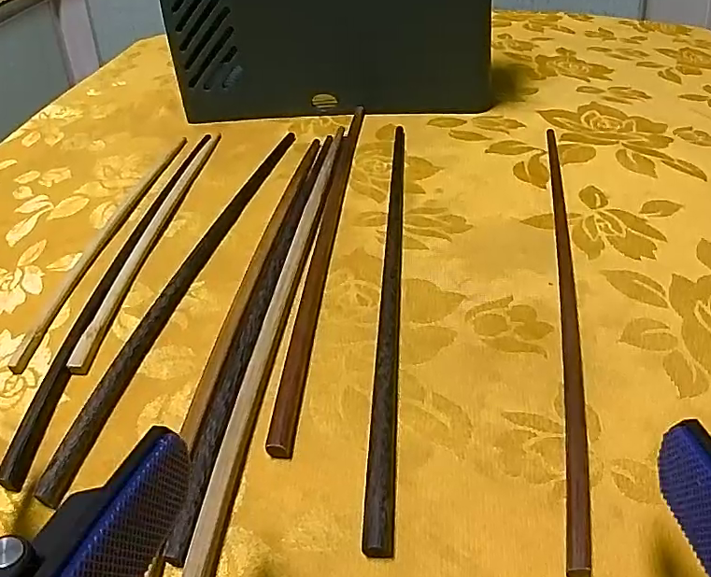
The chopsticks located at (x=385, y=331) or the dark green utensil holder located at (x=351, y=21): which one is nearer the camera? the chopsticks
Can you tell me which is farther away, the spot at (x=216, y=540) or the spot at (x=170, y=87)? the spot at (x=170, y=87)
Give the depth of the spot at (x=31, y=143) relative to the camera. 40.8cm
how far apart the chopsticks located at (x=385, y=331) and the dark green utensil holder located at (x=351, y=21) 20.9cm
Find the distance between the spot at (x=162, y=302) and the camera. 22.5cm
